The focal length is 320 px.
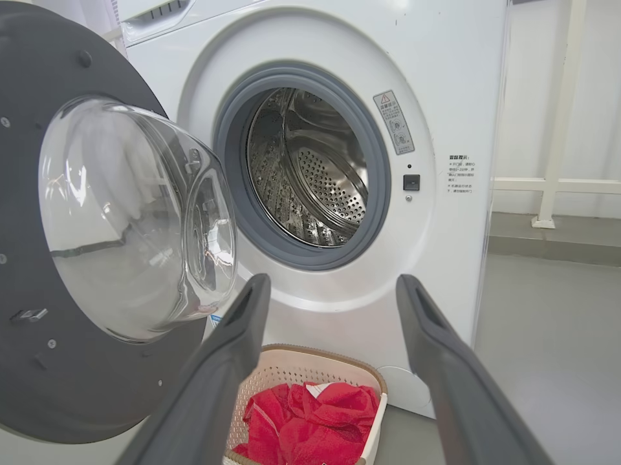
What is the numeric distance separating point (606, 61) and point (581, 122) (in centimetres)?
19.2

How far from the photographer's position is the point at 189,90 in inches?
22.37

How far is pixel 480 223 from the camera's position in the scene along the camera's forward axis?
401 millimetres

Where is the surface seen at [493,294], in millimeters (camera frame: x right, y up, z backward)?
(553, -187, -935)

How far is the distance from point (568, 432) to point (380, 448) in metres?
0.35

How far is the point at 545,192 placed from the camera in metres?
1.13

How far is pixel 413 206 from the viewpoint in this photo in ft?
1.49

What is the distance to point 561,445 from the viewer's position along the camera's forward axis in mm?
504

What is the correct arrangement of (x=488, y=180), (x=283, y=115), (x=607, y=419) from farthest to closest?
(x=283, y=115) → (x=607, y=419) → (x=488, y=180)

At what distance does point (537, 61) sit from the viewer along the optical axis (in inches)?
42.87

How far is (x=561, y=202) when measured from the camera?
3.944ft

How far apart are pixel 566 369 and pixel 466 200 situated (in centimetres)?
56.6

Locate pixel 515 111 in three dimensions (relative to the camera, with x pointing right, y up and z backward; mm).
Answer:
(755, 449, -1172)

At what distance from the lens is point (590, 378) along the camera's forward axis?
61.6cm

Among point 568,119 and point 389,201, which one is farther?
point 568,119

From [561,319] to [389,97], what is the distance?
79.3cm

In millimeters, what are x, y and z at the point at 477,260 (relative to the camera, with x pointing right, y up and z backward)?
(223, -38, -419)

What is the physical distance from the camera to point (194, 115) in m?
0.59

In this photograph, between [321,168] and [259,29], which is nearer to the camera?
[259,29]

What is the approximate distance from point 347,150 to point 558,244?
0.81 m

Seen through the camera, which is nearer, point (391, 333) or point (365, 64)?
point (365, 64)

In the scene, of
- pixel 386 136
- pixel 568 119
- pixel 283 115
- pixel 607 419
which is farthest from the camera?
pixel 568 119

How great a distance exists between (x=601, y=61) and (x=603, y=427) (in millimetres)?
1125
